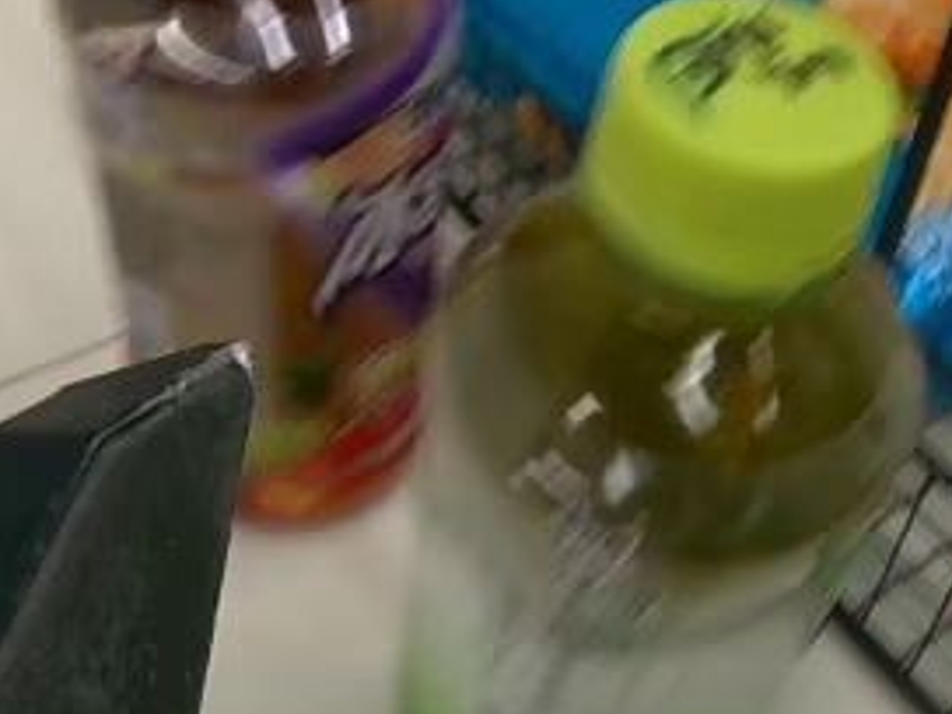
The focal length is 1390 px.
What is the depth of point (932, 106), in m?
0.197
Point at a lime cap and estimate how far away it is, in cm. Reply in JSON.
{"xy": [750, 113], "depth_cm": 13.7}
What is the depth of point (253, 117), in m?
0.201
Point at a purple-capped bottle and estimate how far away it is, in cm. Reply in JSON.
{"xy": [260, 15], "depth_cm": 19.9}
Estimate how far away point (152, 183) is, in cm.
21.1
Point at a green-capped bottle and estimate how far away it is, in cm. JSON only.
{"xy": [680, 376], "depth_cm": 15.1}
